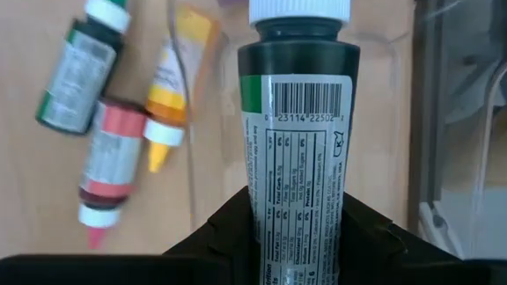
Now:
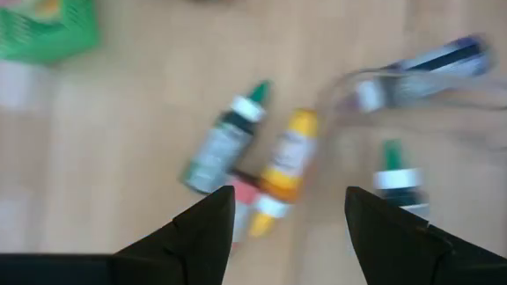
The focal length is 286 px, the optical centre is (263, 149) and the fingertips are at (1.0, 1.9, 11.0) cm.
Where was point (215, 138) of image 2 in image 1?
[71, 56]
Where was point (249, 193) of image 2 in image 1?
[133, 123]
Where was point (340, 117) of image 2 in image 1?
[228, 13]
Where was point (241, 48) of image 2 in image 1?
out of view
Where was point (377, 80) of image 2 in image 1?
out of view
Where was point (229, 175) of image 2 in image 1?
[100, 103]
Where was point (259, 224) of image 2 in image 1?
[152, 157]
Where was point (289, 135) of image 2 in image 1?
[173, 43]
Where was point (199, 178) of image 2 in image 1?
[61, 112]
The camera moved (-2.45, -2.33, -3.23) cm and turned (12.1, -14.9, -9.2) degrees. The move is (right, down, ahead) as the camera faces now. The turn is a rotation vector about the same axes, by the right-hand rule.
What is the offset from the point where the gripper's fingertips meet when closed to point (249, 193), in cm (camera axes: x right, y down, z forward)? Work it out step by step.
Same point in image 1: (133, 123)
Lens distortion: small
With the camera's turn undone = (133, 123) rotated by (-12.1, 14.9, 9.2) degrees = (216, 170)
Parallax in x = 216 - 249 = -33 px
Pixels from centre = 216 - 263 = -47 px
Depth = (focal length * move right - pixels from centre * move ahead) / parallax = (286 * (-2.45) - (-47) * (-3.23)) / (-33) = (-700.7 - 151.81) / (-33) = -852.51 / (-33) = 25.8 cm
Right of the camera = (x - centre x) * depth / focal length = (249 - 263) * 25.8 / 286 = -1.3 cm
Down from the camera = (y - centre y) * depth / focal length = (193 - 149) * 25.8 / 286 = 4.0 cm
From the fingertips = (right, down, depth) - fingertips = (-1.3, 4.0, 25.8) - (1.0, 1.9, 11.0) = (-2.3, 2.1, 14.8) cm
Between the fingers? no
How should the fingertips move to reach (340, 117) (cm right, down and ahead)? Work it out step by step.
Same point in image 1: (228, 13)
Lens distortion: small
With the camera's turn undone = (228, 13) rotated by (-12.1, 14.9, 9.2) degrees = (319, 83)
Parallax in y = 83 - 117 = -34 px
Pixels from centre = 83 - 149 = -66 px
Depth = (focal length * move down - pixels from centre * move ahead) / parallax = (286 * (-2.33) - (-66) * (-3.23)) / (-34) = (-666.38 - 213.18) / (-34) = -879.56 / (-34) = 25.9 cm
Right of the camera = (x - centre x) * depth / focal length = (340 - 263) * 25.9 / 286 = 7.0 cm
Down from the camera = (y - centre y) * depth / focal length = (117 - 149) * 25.9 / 286 = -2.9 cm
From the fingertips = (right, down, depth) - fingertips = (7.0, -2.9, 25.9) - (1.0, 1.9, 11.0) = (6.0, -4.8, 14.9) cm
Between the fingers? no
